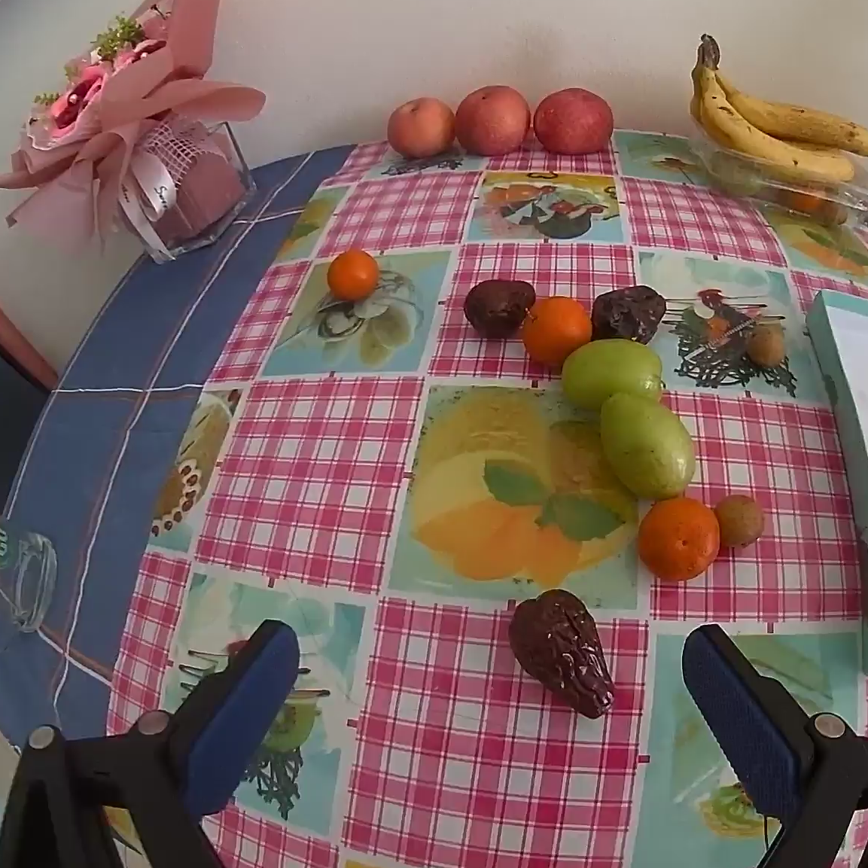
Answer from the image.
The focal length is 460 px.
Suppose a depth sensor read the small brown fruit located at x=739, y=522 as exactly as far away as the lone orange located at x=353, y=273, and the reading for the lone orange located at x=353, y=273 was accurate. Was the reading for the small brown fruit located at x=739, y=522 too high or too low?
too high
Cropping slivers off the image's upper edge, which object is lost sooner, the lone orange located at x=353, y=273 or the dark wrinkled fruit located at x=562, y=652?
the lone orange
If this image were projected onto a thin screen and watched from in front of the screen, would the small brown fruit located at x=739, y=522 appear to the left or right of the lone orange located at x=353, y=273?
right
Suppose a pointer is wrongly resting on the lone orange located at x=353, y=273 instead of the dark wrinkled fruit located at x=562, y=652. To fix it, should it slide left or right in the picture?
right
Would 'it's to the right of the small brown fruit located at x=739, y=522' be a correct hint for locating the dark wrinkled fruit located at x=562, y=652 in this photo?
no
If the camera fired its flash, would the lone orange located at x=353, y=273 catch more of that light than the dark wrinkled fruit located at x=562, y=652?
no
